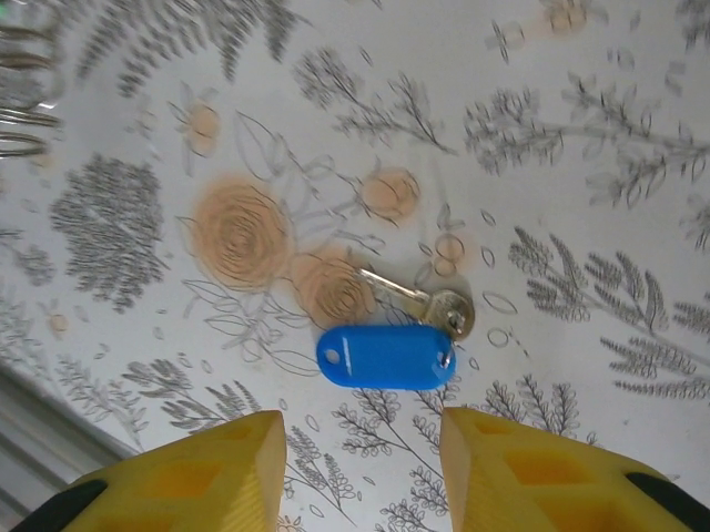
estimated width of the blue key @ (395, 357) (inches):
0.8
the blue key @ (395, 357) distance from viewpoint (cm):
14.1
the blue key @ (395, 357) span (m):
0.047
